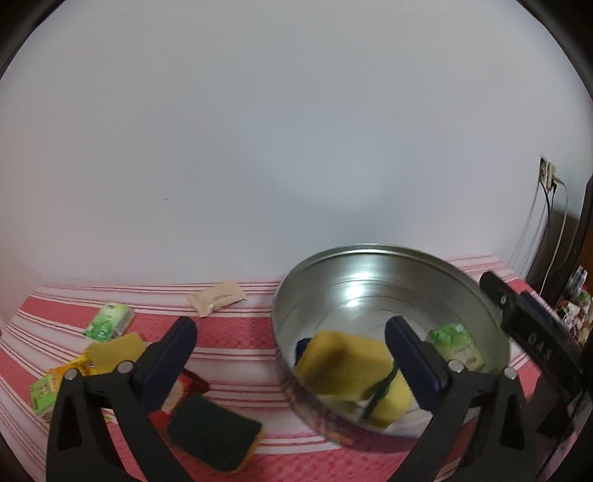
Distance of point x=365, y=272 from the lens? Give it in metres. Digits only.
0.316
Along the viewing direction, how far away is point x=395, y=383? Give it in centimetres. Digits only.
14.1
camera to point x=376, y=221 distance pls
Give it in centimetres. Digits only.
33.5
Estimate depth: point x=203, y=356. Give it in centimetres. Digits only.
22.4
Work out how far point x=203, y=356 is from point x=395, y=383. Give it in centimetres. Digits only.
20.0
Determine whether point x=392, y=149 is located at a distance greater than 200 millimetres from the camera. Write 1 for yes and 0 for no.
1
